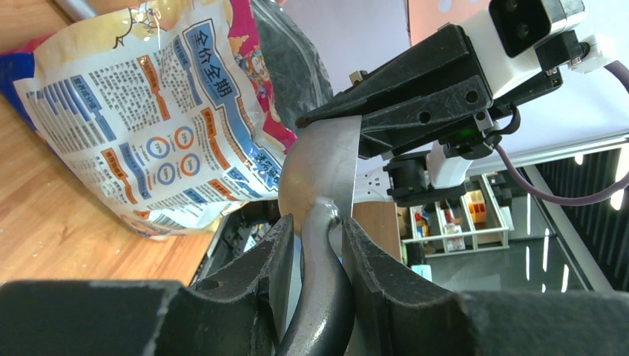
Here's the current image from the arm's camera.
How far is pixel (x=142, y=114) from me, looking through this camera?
33.9 centimeters

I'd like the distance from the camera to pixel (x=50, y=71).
31.3 centimeters

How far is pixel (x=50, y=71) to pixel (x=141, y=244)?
26.0 centimeters

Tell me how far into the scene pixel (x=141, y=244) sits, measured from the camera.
47.6 centimeters

